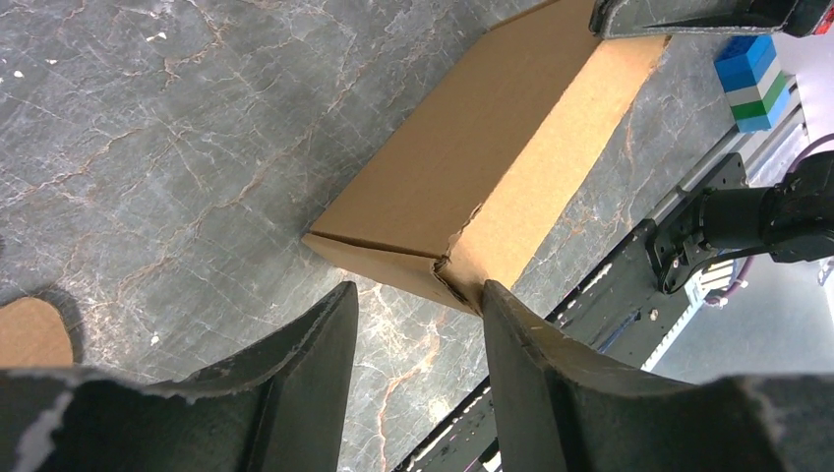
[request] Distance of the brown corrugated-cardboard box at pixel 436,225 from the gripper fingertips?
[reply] 1.0 inches.
